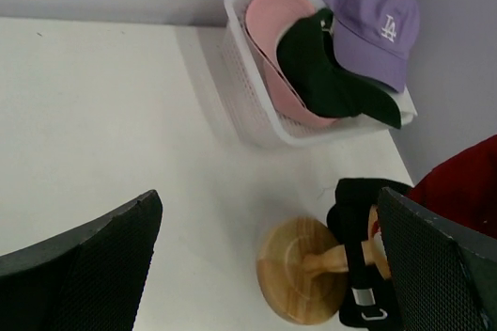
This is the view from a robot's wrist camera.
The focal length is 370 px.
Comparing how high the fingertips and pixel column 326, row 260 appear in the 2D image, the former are higher.
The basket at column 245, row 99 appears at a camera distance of 55.9 centimeters.
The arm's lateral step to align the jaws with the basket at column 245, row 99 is 3.7 centimeters left.
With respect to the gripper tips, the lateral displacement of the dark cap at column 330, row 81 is 9.3 centimeters right.
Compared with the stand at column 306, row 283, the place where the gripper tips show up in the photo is higher.
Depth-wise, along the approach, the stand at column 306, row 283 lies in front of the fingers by 10.5 centimeters.
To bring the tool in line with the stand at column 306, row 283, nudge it right.
